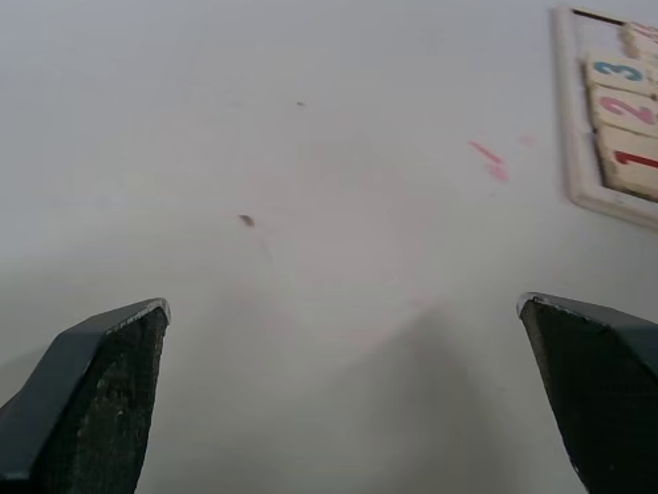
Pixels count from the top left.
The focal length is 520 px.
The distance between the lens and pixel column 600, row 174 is 0.188 m.
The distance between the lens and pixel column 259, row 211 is 0.146 m.
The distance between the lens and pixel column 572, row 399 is 0.086 m.
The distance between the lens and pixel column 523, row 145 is 0.197 m.
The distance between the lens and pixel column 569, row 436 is 0.086 m.
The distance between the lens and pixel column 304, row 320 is 0.123 m.
